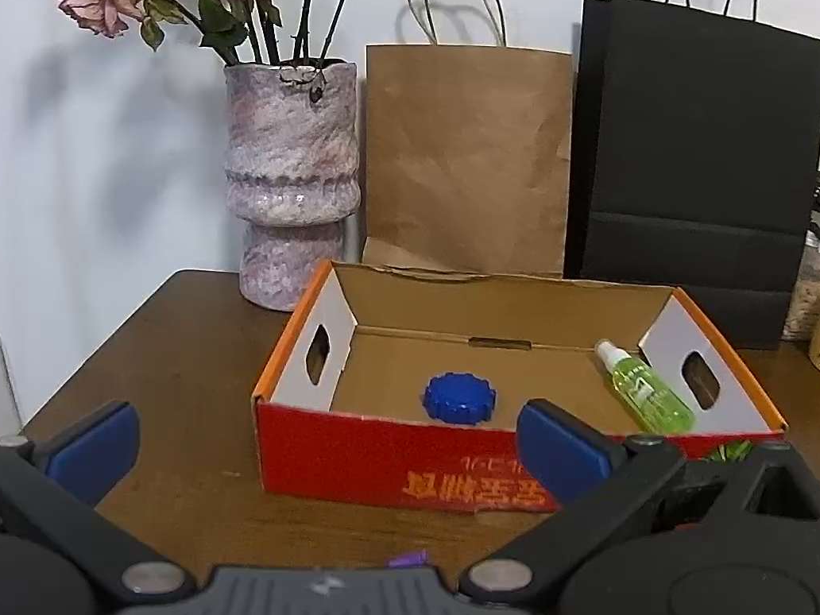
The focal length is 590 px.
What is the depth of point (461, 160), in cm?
56.0
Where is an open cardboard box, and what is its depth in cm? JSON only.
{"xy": [381, 456], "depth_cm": 32.1}
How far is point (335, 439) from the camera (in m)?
0.322
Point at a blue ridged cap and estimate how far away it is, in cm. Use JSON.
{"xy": [458, 398], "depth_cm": 42.0}
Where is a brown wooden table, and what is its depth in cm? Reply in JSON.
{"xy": [175, 365], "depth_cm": 49.4}
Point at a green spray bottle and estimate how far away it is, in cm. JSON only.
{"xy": [647, 388], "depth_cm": 40.2}
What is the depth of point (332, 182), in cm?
54.8
